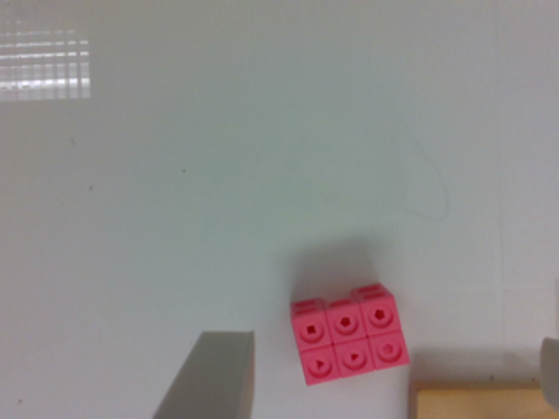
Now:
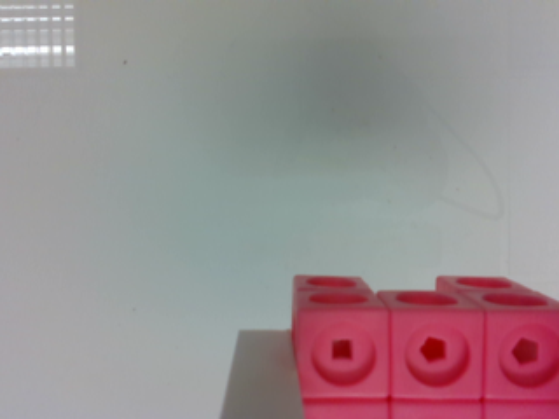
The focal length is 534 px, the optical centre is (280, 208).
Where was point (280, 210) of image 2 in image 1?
[291, 268]
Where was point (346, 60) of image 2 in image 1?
[335, 163]
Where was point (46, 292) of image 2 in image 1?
[127, 329]
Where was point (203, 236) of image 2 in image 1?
[237, 288]
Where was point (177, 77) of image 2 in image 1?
[217, 178]
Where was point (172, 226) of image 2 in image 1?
[215, 281]
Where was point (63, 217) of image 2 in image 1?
[139, 276]
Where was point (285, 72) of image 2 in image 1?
[293, 172]
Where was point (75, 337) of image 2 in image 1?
[148, 361]
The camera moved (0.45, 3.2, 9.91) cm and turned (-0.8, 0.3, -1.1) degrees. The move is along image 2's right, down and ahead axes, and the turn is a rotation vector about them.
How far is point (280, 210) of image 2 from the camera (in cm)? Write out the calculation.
In image 1: (291, 268)
Lens distortion: small
With the camera's turn undone = (291, 268) rotated by (0.8, -0.3, 1.1) degrees = (287, 261)
Shift in y = 261 - 210 = 51 px
Pixels from centre = 261 - 208 = 53 px
Depth = (focal length × move down - pixels from centre × move ahead) / shift = (534 × 3.2 - 53 × 9.91) / 51 = (1708.8 - 525.23) / 51 = 1183.57 / 51 = 23.2 cm
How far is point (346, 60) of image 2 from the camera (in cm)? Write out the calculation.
In image 1: (335, 163)
Lens distortion: small
With the camera's turn undone = (335, 163) rotated by (0.8, -0.3, 1.1) degrees = (333, 157)
Shift in y = 157 - 60 = 97 px
Pixels from centre = 157 - 208 = -51 px
Depth = (focal length × move down - pixels from centre × move ahead) / shift = (534 × 3.2 - (-51) × 9.91) / 97 = (1708.8 - (-505.41)) / 97 = 2214.21 / 97 = 22.8 cm
